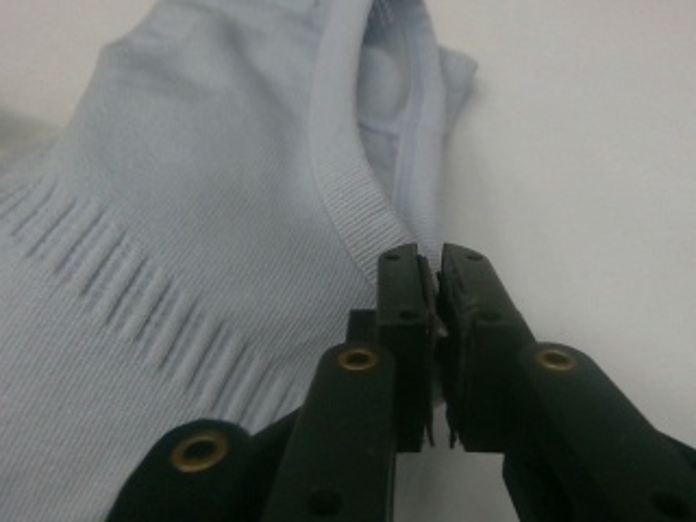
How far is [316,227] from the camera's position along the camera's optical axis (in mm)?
146

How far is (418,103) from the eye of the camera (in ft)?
0.622

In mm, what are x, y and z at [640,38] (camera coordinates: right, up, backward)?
(167, 127, -256)

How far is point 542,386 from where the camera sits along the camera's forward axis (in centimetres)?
6.5

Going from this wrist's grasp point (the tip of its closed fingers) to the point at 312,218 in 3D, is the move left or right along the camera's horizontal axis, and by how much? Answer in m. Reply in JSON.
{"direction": "left", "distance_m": 0.028}

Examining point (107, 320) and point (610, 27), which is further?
point (610, 27)

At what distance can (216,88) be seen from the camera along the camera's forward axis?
0.565 feet

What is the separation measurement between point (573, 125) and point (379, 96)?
0.328ft

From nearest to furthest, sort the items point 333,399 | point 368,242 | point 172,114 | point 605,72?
point 333,399
point 368,242
point 172,114
point 605,72

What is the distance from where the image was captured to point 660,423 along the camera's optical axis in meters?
0.148

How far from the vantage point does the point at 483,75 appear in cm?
24.6

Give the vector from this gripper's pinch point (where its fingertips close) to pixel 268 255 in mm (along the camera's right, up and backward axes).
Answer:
(-39, 8, -23)

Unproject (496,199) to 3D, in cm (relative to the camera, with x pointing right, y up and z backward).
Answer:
(6.5, 2.7, -20.2)

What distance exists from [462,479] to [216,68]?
16.5 cm

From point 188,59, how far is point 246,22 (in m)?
0.035

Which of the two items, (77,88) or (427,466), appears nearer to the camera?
(427,466)

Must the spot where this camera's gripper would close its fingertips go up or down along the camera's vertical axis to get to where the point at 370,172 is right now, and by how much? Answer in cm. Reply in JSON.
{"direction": "up", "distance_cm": 3.5}

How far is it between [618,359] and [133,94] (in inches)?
7.45

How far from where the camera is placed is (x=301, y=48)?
0.191m

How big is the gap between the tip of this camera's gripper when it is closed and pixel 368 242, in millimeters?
30

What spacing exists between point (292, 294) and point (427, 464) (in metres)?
0.070

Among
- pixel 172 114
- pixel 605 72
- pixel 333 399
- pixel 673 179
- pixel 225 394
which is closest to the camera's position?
pixel 333 399

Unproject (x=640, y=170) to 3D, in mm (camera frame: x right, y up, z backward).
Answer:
(133, 41, -205)

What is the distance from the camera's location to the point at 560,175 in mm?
206

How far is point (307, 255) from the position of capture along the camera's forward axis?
138mm

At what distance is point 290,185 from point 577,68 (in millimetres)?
185

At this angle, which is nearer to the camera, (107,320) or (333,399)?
(333,399)
